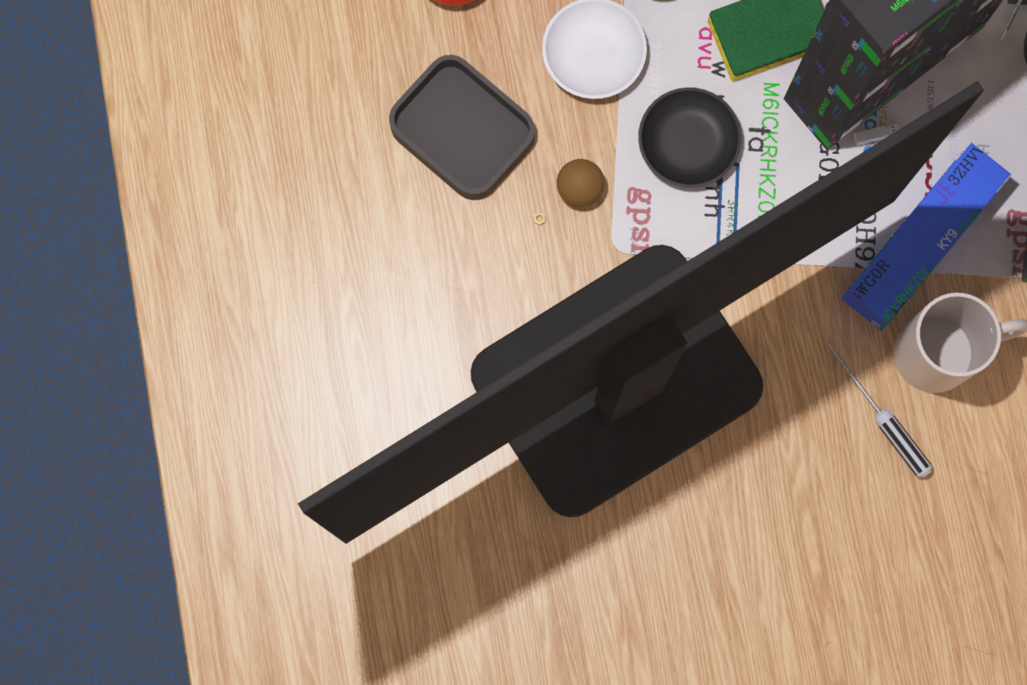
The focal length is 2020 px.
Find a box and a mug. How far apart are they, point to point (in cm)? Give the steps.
Box: at (926, 237), depth ≈ 176.0 cm
Mug: at (951, 342), depth ≈ 178.5 cm
Difference in the image plane ≈ 9.5 cm
Depth difference = 178.5 − 176.0 = 2.5 cm
Total distance = √(difference in the image plane² + depth difference²) = √(9.5² + 2.5²) = 9.8 cm
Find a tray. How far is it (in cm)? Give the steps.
Pixel: (462, 127)
Edges: (412, 84), (511, 169)
Apparent size = √((511 − 412)² + (169 − 84)²) = 130 px
True size ≈ 11.9 cm
Depth = focal length × true size / apparent size = 2020 × 11.9 / 130 = 184.9 cm
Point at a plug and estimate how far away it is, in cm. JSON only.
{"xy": [874, 134], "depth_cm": 180.4}
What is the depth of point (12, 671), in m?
2.475
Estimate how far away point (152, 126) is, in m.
1.822
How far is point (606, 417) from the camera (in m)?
1.754
